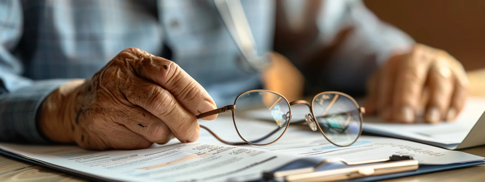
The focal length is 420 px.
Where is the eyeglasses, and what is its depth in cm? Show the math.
Position in the image: (278, 116)
Edges: (197, 116), (361, 117)
Size in the image = √((361 - 197)² + (117 - 116)²) = 164 px
Real size ≈ 14.9 cm
Distance from the camera = focal length · real size / size in the image = 420 · 14.9 / 164 = 38.2 cm
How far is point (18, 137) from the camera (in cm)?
37.5
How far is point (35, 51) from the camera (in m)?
0.511
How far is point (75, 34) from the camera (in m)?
0.530
